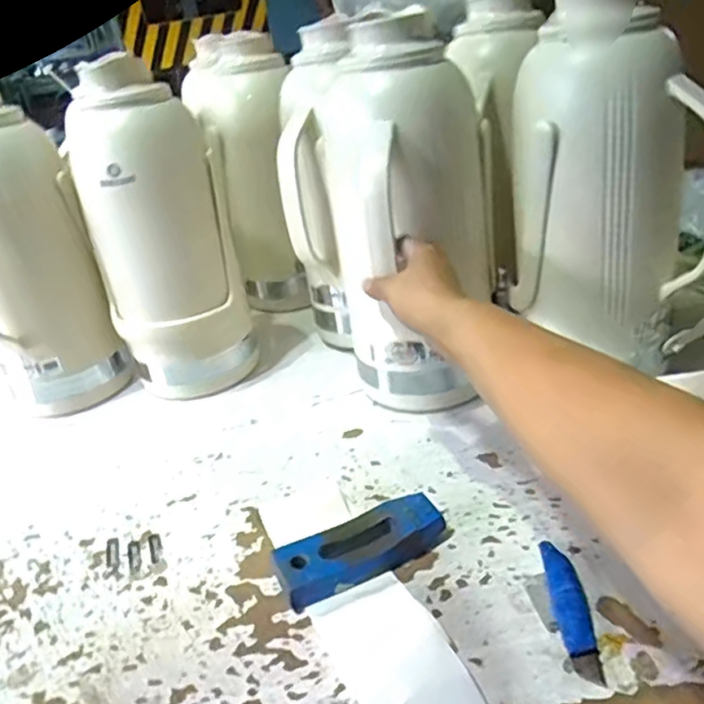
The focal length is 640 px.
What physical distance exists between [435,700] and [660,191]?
0.488 m

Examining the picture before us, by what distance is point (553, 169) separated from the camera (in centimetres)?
57.2

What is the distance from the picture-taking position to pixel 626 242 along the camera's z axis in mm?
573

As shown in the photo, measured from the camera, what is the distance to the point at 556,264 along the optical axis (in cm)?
61.4

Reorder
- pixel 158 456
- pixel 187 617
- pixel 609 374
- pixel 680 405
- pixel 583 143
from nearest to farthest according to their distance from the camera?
pixel 680 405, pixel 609 374, pixel 187 617, pixel 583 143, pixel 158 456

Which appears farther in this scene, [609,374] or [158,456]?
[158,456]

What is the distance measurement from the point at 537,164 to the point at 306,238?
0.888ft

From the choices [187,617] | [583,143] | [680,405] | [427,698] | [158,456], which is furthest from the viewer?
[158,456]

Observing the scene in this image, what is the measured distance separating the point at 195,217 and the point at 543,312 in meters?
0.393

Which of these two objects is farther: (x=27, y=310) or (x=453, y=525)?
(x=27, y=310)

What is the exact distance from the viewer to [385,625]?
1.485 ft

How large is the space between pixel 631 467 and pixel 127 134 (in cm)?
61.1

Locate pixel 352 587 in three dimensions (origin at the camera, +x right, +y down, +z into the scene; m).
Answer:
(0.000, 0.179, 0.491)

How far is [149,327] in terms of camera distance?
767 mm

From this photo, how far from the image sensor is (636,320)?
0.619 metres

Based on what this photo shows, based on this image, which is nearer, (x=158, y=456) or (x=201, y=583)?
(x=201, y=583)

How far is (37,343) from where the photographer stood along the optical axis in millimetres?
760

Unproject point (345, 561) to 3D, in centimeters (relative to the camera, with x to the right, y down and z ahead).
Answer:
(-0.5, 16.1, 49.7)

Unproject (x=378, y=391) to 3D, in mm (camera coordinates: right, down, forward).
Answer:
(30, 44, 718)

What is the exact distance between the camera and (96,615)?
0.511 meters

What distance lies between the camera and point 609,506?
308 mm

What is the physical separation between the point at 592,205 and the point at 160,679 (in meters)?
0.512

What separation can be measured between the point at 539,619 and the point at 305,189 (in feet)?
1.612
